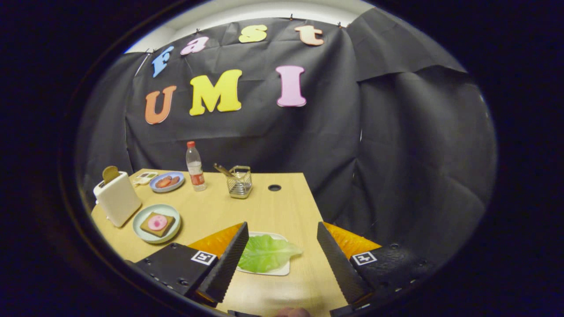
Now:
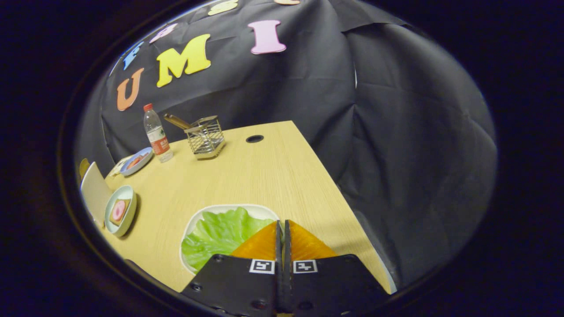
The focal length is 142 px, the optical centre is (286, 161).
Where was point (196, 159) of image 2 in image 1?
[229, 196]
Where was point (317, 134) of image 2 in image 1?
[322, 181]
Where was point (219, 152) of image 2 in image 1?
[249, 195]
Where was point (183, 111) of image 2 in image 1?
[213, 146]
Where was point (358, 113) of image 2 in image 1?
[358, 166]
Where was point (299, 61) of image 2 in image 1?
[315, 115]
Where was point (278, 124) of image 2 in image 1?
[292, 176]
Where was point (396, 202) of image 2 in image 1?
[381, 239]
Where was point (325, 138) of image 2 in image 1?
[328, 185]
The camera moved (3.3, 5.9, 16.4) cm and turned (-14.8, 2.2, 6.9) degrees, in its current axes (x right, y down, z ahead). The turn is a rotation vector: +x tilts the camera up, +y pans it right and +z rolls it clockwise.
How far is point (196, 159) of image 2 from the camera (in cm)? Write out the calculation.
In image 1: (229, 196)
Lens distortion: too large to triangulate
Depth ≈ 35.6 cm
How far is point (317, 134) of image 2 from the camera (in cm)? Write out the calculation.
In image 1: (322, 181)
Lens distortion: small
With the camera's turn undone = (322, 181) rotated by (14.8, -2.2, -6.9) degrees = (316, 140)
Disparity in y = 140 − 134 = 6 px, too small to triangulate
Depth ≈ 74.3 cm
